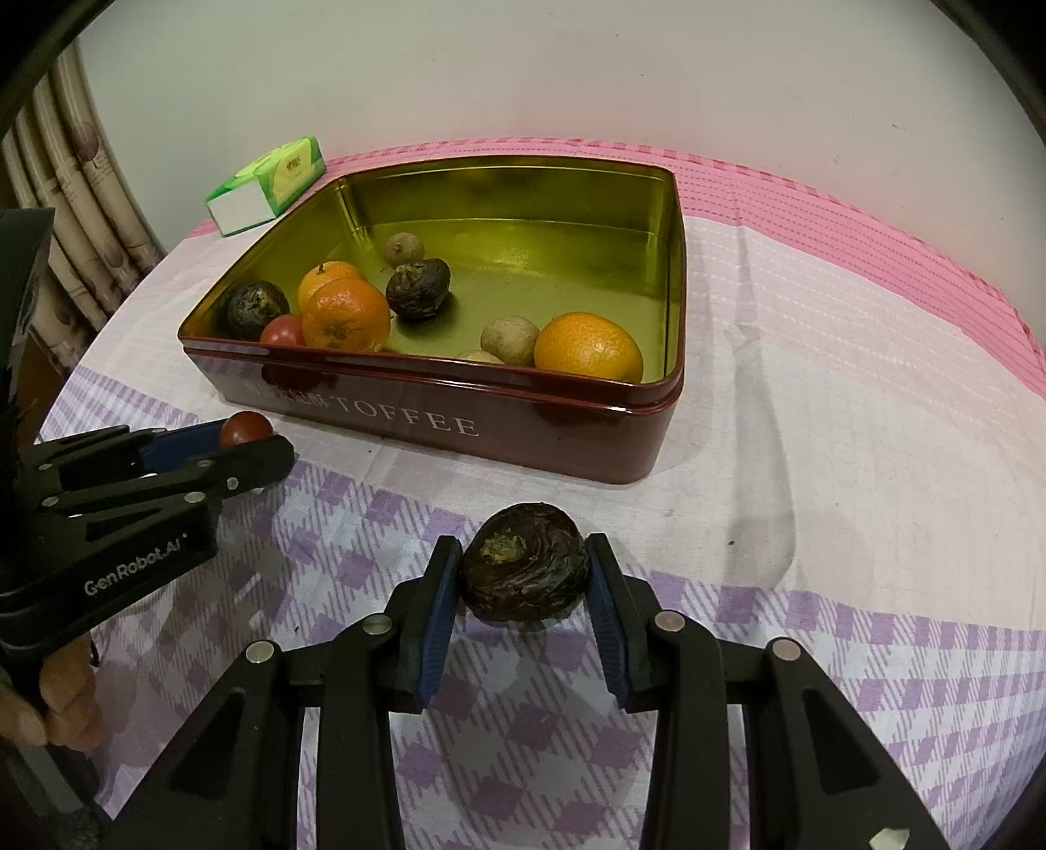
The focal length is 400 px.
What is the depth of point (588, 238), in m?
0.22
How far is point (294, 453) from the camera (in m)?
0.16
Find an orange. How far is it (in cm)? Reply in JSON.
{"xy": [582, 343], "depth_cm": 13.2}
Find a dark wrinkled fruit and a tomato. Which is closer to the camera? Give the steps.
Dark wrinkled fruit: pixel (524, 567), depth ≈ 10.2 cm
Tomato: pixel (285, 329), depth ≈ 16.7 cm
Depths: 10.2 < 16.7
Closer: dark wrinkled fruit
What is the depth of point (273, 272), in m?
0.21
